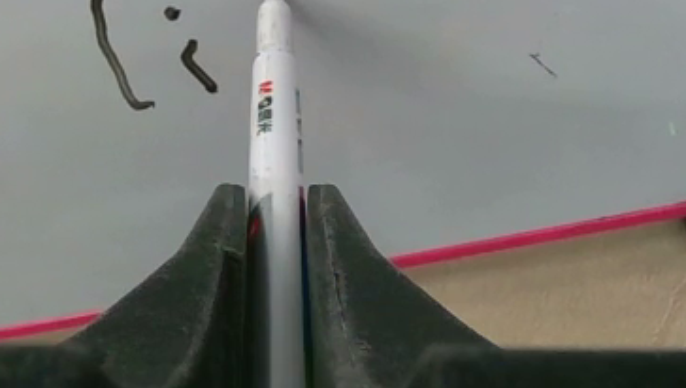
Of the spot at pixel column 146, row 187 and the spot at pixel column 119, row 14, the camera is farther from the spot at pixel column 146, row 187.
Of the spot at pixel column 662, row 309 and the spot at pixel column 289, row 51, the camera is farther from the spot at pixel column 662, row 309.
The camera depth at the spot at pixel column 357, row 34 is 205 mm.
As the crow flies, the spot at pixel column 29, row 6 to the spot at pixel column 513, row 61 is 123 mm.
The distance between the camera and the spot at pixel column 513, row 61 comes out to 214 mm.
